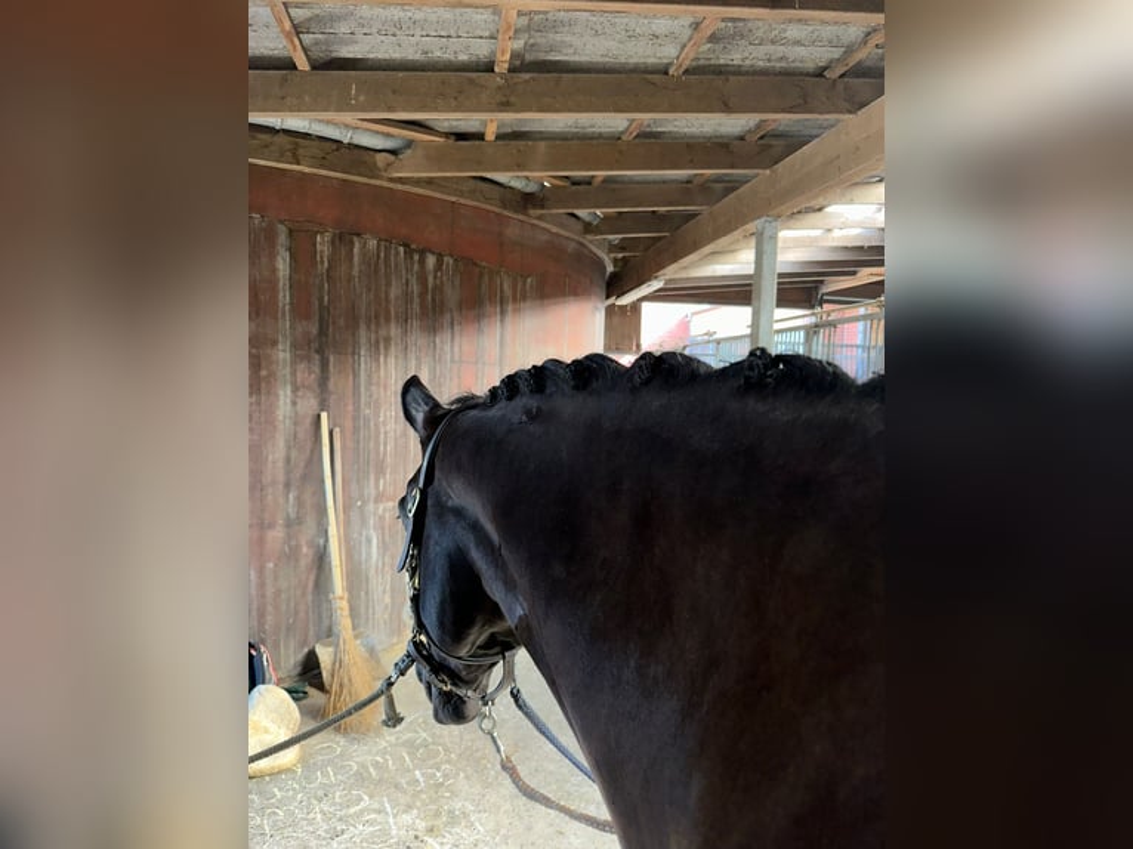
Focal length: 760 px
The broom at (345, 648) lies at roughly 351 centimeters from the camera.
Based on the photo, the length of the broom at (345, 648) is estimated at 145 centimeters.
